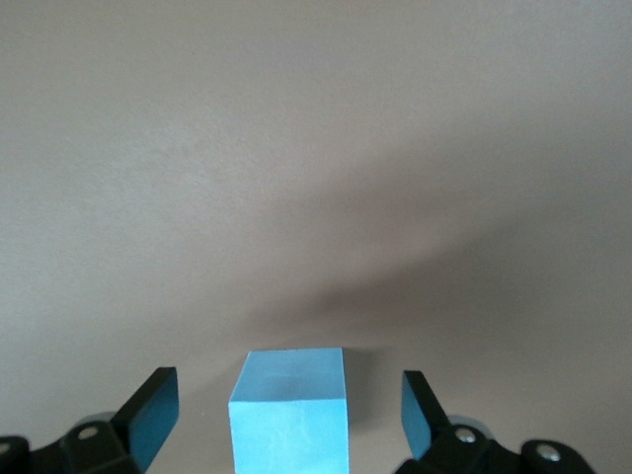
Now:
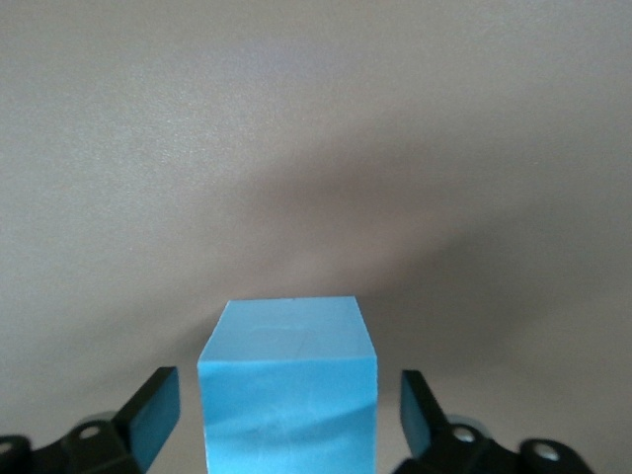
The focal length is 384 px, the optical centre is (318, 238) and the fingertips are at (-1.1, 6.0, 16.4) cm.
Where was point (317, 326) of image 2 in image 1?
[310, 373]
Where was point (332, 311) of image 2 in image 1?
[322, 361]
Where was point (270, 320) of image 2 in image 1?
[278, 369]
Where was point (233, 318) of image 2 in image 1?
[252, 366]
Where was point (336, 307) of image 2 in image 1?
[325, 358]
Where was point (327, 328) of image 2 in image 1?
[317, 376]
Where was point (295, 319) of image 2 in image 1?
[295, 368]
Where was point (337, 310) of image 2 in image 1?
[326, 360]
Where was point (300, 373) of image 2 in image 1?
[298, 412]
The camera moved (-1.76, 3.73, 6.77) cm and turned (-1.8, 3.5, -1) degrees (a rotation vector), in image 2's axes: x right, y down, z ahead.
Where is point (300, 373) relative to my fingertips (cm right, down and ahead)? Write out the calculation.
Same point in image 1: (298, 412)
Lens distortion: small
With the camera's turn undone = (298, 412) rotated by (1.8, -3.5, 1) degrees = (272, 398)
Parallax in x = 272 - 300 = -28 px
Pixels from centre = 272 - 318 = -46 px
Depth = (focal length · move right - pixels from centre · move ahead) / parallax = (384 · (-1.76) - (-46) · 6.77) / (-28) = (-675.84 - (-311.42)) / (-28) = -364.42 / (-28) = 13.0 cm
Right of the camera = (x - centre x) · depth / focal length = (300 - 318) · 13.0 / 384 = -0.6 cm
Down from the camera = (y - centre y) · depth / focal length = (373 - 238) · 13.0 / 384 = 4.6 cm
Offset = (right, down, depth) - fingertips = (-0.6, 4.6, 13.0) - (-1.1, 6.0, 16.4) = (0.5, -1.4, -3.4) cm
Between the fingers? maybe
